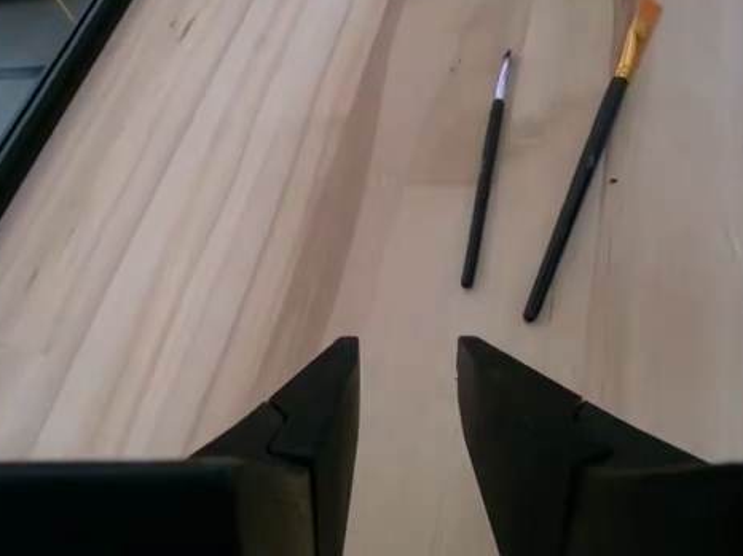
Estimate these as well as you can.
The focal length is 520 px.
sideways + vertical offset from gripper axis to the thin dark paintbrush seen at <648, 11>
(in m) Just the number. Count right and down as positive.

0.136, -0.092

Along the gripper's pointing direction, would the thin dark paintbrush seen at <648, 11> lie beyond a 0.15 meters advance? Yes or no?

Yes.

